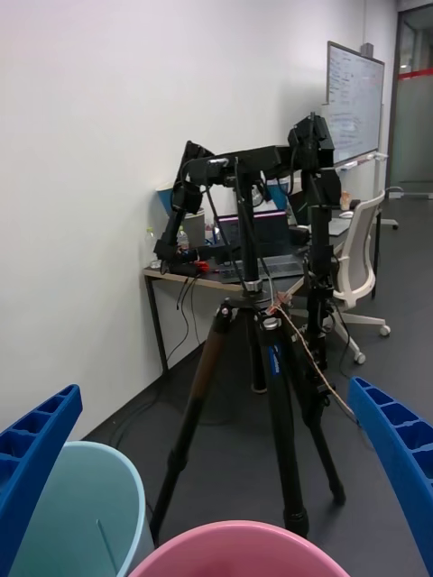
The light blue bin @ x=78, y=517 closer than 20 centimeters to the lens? nope
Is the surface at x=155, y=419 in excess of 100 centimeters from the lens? yep
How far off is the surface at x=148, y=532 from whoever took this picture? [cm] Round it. The surface at x=148, y=532 sits about 27 centimeters away.
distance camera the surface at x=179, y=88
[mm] 1841 millimeters from the camera.
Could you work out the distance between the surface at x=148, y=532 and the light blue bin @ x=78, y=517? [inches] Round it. 5 inches or so.
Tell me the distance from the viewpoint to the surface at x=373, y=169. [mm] 4243 millimeters from the camera.
